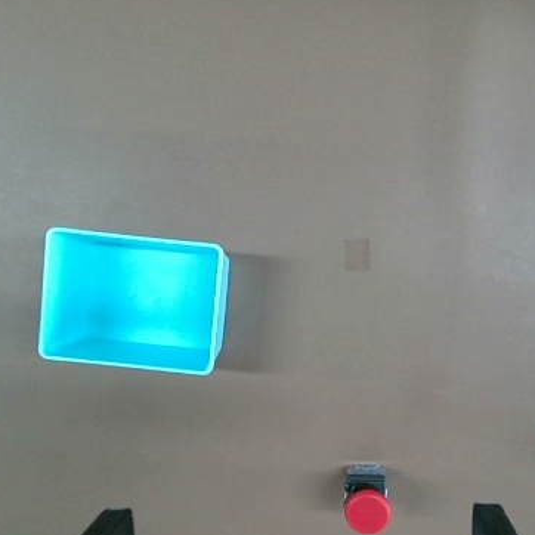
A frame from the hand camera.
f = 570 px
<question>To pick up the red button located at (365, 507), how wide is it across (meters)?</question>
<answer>0.039</answer>
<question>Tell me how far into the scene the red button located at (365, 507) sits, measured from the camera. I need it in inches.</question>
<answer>18.9</answer>
